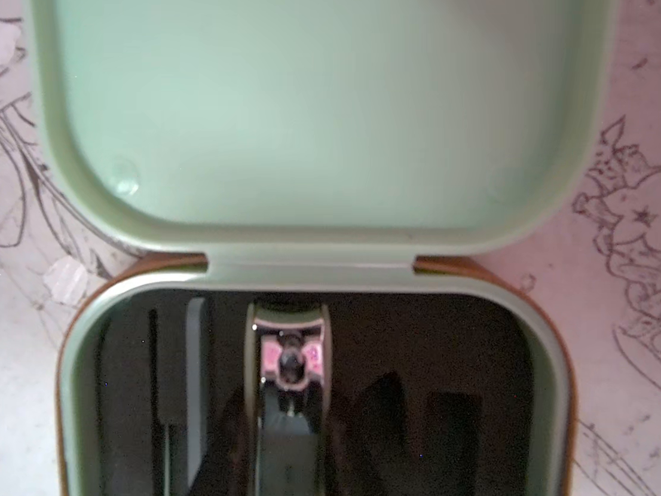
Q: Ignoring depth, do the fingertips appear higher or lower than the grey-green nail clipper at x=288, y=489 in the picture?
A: Higher
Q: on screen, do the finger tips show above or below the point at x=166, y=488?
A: Above
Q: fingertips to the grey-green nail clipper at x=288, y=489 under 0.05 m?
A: Yes
